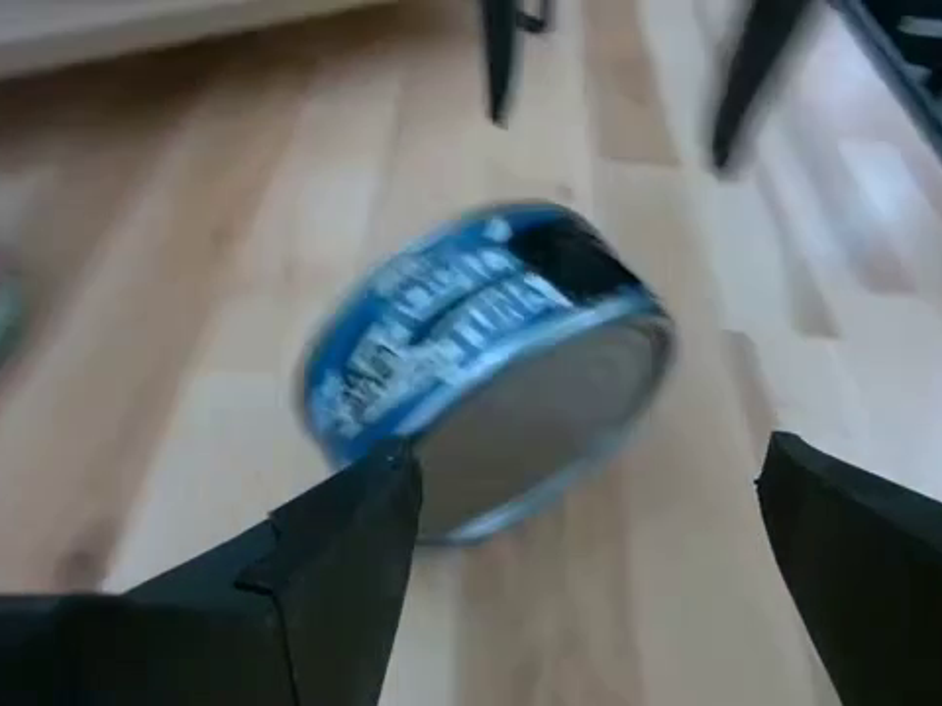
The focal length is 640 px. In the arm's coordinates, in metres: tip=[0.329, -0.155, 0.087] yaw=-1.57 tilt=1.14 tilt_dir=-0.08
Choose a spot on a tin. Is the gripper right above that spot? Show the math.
Tin: pixel (483, 363)
Going straight down, the gripper lands at: (528, 632)
Error right in the image ≈ -0.019 m
Error up in the image ≈ 0.015 m
Image right, in the arm's axes = (cos(yaw), sin(yaw)) = (cos(-1.57), sin(-1.57)) = (0.001, -1.000)
Image up, in the arm's axes = (-sin(yaw), cos(yaw)) = (1.000, 0.001)
Move = error right × image right + error up × image up = -0.019 × (0.001, -1.000) + 0.015 × (1.000, 0.001) = (0.015, 0.019) m
New position = tip + move = (0.329, -0.155) + (0.015, 0.019) = (0.344, -0.136) m
Distance to move = √(0.015² + 0.019²) = 0.024 m
Lined up (within 0.02 m)? 0.024 ≥ 0.02, so no
